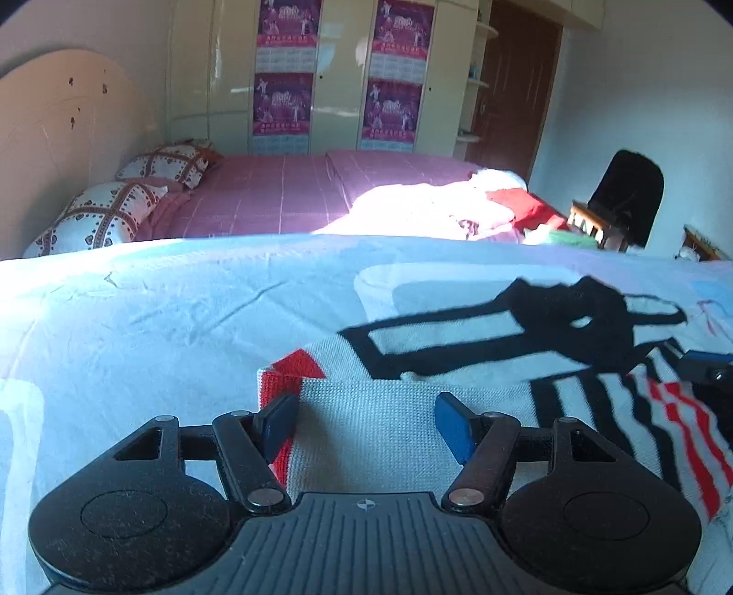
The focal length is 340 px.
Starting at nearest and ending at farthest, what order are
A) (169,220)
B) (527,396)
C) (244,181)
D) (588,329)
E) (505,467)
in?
(505,467) → (527,396) → (588,329) → (169,220) → (244,181)

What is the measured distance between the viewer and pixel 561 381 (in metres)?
0.18

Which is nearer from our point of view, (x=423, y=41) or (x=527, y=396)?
(x=527, y=396)

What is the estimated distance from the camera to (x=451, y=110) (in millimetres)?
2124

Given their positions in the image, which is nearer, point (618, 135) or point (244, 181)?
point (244, 181)

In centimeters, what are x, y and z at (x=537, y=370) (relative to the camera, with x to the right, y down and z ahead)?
(10.3, 3.2, 18.8)

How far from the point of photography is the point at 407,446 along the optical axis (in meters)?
0.14

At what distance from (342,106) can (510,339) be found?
228.0 centimetres

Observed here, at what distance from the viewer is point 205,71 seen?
1.57 meters

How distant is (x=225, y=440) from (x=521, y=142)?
141.13 inches

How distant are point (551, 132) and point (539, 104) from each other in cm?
31.9

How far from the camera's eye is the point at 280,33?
153.3cm

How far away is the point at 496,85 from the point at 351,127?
1494 mm

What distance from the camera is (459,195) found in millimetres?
1212

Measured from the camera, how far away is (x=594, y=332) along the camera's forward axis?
22.0cm

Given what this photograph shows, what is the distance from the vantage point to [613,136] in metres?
2.03

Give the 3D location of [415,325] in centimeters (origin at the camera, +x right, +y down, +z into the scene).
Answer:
(3.0, 0.4, 20.6)

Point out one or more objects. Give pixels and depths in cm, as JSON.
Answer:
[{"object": "small knitted sweater", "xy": [457, 365], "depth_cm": 18.4}, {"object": "pale blue printed bedsheet", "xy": [160, 329], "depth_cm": 18.7}]
